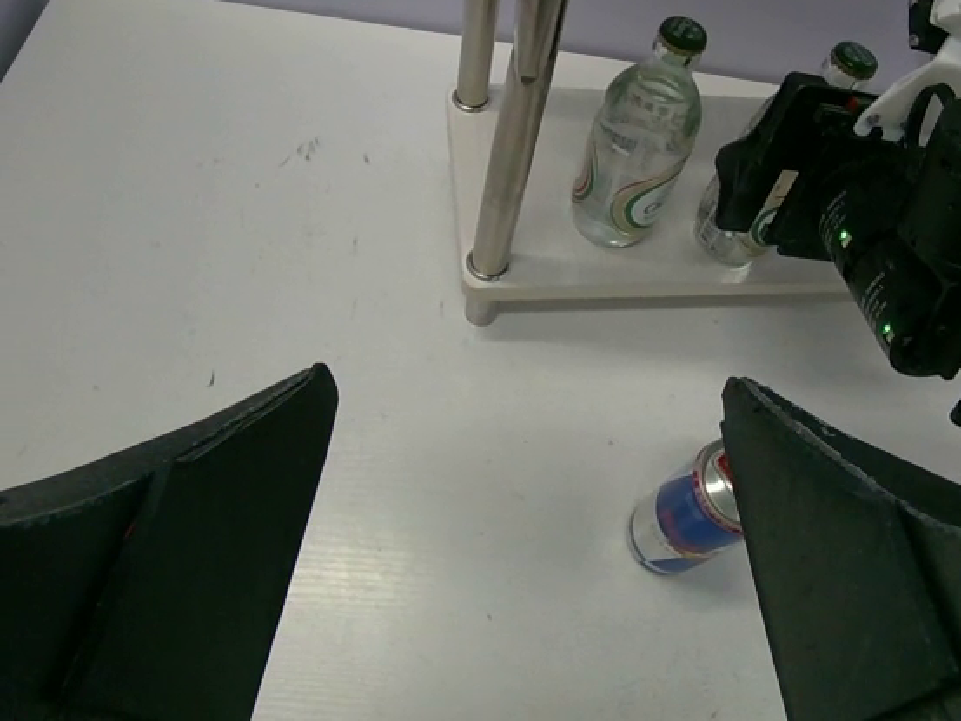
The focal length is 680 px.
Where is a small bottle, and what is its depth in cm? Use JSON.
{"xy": [650, 113], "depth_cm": 39.8}
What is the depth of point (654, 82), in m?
0.389
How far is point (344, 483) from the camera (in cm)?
44.1
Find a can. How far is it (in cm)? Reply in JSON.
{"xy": [682, 525], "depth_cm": 37.3}
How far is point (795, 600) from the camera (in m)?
0.106
